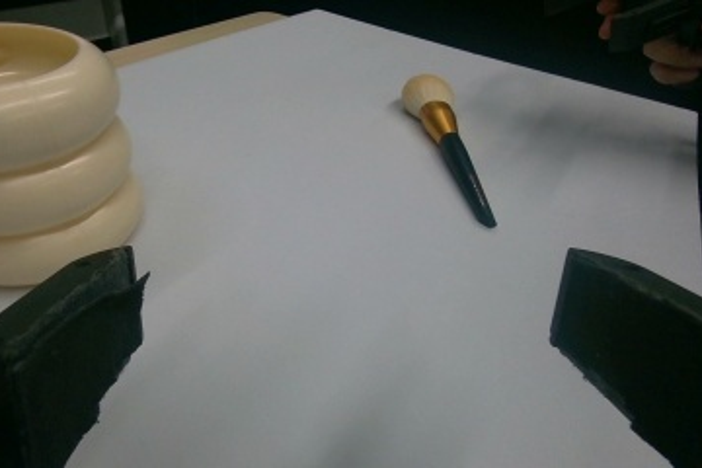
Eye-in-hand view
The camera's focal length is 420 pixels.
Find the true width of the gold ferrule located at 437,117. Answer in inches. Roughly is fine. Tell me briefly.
About 1 inch across.
